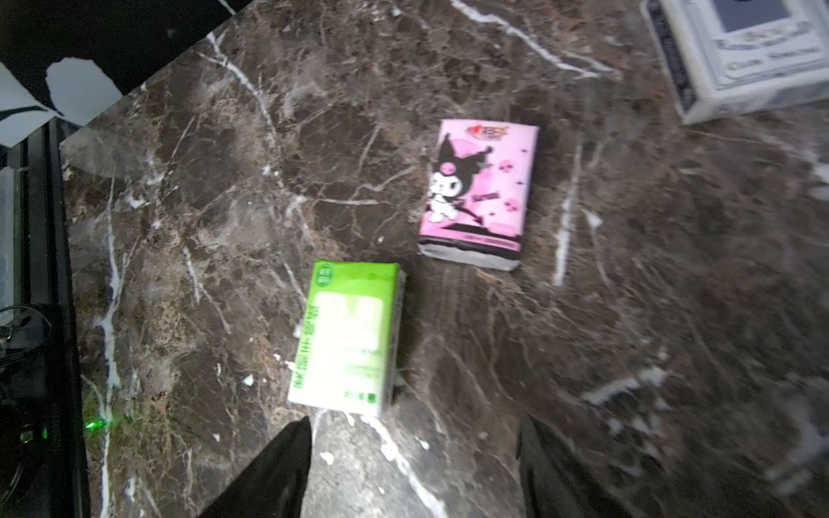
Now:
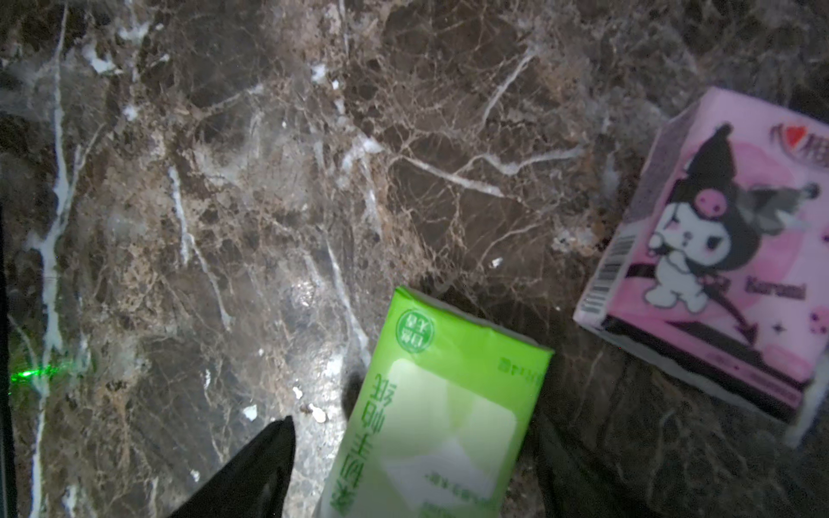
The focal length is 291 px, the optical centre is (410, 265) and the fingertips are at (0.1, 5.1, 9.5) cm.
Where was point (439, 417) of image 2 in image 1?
[344, 314]
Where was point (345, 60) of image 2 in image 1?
[280, 159]
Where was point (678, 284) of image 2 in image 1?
[442, 209]
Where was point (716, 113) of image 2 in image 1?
[444, 130]
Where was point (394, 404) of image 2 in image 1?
[319, 317]
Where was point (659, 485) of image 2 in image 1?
[496, 333]
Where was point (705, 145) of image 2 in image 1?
[442, 144]
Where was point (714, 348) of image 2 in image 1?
[466, 232]
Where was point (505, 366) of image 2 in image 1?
[372, 276]
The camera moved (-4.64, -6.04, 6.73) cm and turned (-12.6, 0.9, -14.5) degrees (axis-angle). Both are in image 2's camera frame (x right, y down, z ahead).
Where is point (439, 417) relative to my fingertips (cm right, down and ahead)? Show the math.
Match in image 1: (344, 314)
Lens distortion: small
Corrected for the turn = (344, 314) rotated by (12.6, -0.9, 14.5) degrees = (338, 232)
Parallax in y = 232 - 417 = -185 px
Pixels from centre = 232 - 265 = -33 px
Depth = (focal length * move down - pixels from centre * move ahead) / parallax = (291 * (-6.04) - (-33) * 6.73) / (-185) = (-1757.64 - (-222.09)) / (-185) = -1535.55 / (-185) = 8.3 cm
Right of the camera ≈ 0.8 cm
Down from the camera ≈ 4.0 cm
From the fingertips = (right, down, depth) - fingertips = (0.8, 4.0, 8.3) - (0.1, 5.1, 9.5) = (0.7, -1.1, -1.2) cm
If I closed now, would that point be between the fingertips? maybe
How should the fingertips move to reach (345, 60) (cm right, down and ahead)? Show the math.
Match in image 1: (280, 159)
Lens distortion: small
Corrected for the turn = (280, 159) rotated by (12.6, -0.9, 14.5) degrees = (301, 43)
Parallax in x = 301 - 345 = -44 px
Pixels from centre = 301 - 410 = -109 px
Depth = (focal length * move right - pixels from centre * move ahead) / parallax = (291 * (-4.64) - (-109) * 6.73) / (-44) = (-1350.24 - (-733.57)) / (-44) = -616.67 / (-44) = 14.0 cm
Right of the camera ≈ -3.1 cm
Down from the camera ≈ -9.2 cm
From the fingertips = (right, down, depth) - fingertips = (-3.1, -9.2, 14.0) - (0.1, 5.1, 9.5) = (-3.2, -14.3, 4.5) cm
If I closed now, would that point be between the fingertips? no
